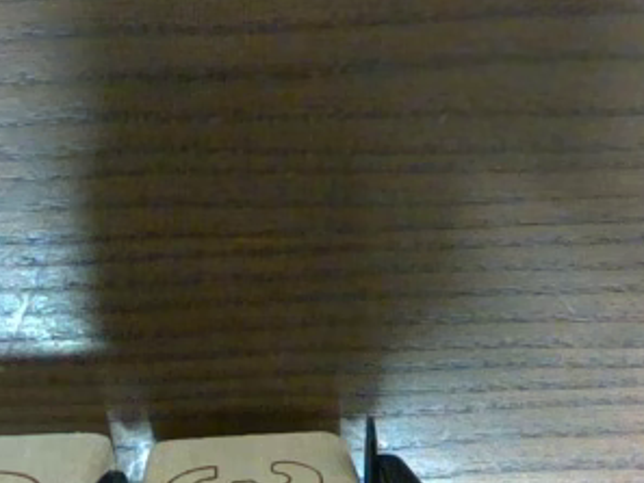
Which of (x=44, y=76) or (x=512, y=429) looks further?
(x=512, y=429)

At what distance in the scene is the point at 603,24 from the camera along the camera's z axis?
98mm

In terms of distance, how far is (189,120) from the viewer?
0.310ft

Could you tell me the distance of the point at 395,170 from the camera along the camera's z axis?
10.0 centimetres

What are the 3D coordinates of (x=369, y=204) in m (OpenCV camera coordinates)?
(0.006, -0.005, 0.100)

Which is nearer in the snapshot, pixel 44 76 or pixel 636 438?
pixel 44 76

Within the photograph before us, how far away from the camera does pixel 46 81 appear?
0.091 m

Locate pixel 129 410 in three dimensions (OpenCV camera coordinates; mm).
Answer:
(-30, 26, 105)

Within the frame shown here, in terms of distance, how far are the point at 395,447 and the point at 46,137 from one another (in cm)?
7.0

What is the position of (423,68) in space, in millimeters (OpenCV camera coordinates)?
(13, -23, 96)

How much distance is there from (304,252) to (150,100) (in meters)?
0.030

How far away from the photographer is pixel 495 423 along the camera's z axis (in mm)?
112

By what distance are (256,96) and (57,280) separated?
3.9 cm

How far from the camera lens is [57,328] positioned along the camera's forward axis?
100 millimetres

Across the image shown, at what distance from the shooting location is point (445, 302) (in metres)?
0.106

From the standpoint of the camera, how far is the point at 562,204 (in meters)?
0.104

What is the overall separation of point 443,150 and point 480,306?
2.4 centimetres

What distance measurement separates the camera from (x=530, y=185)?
102 mm

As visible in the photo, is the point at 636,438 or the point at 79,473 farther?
the point at 636,438

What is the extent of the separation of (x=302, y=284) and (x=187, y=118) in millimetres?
29
